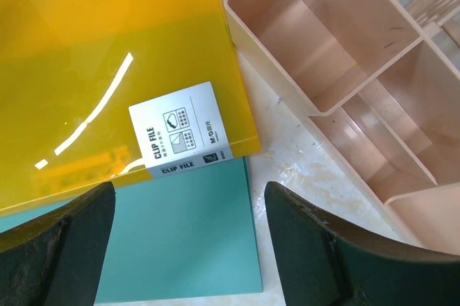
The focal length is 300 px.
**Question:** To put the peach file rack at (341, 50) at the teal folder, which way in the frame must it move? Answer with up or down.
**Answer:** Down

**Question:** If the teal folder stays put, which way does the peach file rack at (341, 50) go to reach it, right or left?
**Answer:** Left

